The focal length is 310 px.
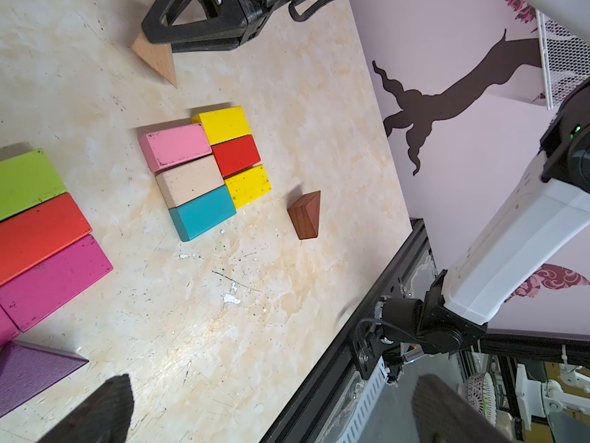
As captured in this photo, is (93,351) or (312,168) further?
(312,168)

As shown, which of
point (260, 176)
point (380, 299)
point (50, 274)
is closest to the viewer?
point (50, 274)

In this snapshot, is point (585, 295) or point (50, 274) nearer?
point (50, 274)

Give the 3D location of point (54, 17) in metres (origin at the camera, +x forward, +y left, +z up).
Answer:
(0.213, 0.179, 0.141)

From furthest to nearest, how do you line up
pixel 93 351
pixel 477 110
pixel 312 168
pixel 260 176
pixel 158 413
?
pixel 477 110 > pixel 312 168 > pixel 260 176 > pixel 158 413 > pixel 93 351

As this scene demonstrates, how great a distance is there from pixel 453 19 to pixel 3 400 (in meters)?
0.792

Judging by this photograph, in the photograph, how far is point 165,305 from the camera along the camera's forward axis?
0.252 meters

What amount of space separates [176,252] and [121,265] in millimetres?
47

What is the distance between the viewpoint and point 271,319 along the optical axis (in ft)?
1.138

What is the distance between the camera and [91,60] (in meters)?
0.230

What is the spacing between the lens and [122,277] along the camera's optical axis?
22.9 cm

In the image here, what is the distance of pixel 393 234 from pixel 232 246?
0.414 meters

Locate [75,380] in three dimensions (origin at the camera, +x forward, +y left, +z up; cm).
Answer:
(19.7, 14.9, -10.1)

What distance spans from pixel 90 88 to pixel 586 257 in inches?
33.29

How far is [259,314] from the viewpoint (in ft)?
1.095

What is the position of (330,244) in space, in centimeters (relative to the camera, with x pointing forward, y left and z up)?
(45.8, -5.0, -3.2)

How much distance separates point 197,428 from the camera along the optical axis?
0.261 meters

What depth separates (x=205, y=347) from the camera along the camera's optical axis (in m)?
0.277

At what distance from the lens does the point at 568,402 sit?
3.920 ft

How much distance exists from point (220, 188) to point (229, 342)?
0.460ft

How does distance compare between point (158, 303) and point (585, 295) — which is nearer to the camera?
point (158, 303)

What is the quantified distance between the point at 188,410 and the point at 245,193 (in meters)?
0.194

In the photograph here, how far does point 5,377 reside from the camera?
150mm
